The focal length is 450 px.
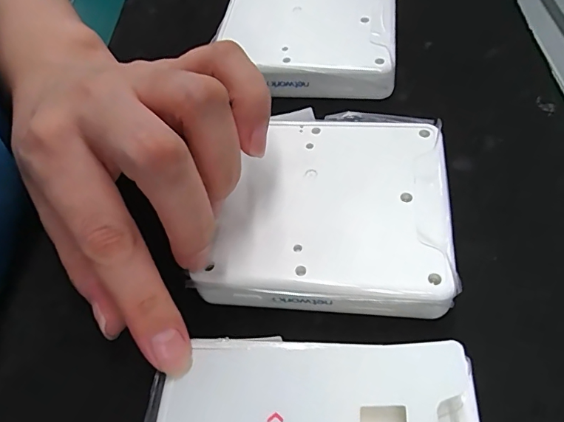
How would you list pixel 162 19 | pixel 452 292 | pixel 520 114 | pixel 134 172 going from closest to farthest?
pixel 134 172, pixel 452 292, pixel 520 114, pixel 162 19

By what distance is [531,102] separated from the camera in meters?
0.218

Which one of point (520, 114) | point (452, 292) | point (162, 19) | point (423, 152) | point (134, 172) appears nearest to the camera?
point (134, 172)

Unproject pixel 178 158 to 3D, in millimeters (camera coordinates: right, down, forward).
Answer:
(-30, -15, 130)

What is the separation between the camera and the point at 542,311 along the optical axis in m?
0.162

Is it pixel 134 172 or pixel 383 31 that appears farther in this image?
pixel 383 31

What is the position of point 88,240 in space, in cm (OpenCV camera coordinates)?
(-6.0, 0.9, 14.3)

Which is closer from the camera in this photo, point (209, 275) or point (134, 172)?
point (134, 172)

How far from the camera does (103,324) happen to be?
15.8cm

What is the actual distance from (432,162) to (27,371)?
17.6 cm

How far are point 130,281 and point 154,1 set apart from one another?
0.755ft

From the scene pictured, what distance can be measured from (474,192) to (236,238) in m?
0.105

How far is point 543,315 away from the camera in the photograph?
0.161m

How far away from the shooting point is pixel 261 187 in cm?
18.3

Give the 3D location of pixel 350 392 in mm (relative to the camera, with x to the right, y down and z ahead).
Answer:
(20, 52, 129)

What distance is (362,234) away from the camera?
168 millimetres

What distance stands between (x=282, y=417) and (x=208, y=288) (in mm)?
55

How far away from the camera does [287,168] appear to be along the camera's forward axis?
0.614 feet

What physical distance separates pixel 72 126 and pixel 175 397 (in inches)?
3.65

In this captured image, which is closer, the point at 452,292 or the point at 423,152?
the point at 452,292

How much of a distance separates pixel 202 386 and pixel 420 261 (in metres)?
0.084

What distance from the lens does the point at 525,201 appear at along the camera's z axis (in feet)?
0.619

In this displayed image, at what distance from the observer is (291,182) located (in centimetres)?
18.4
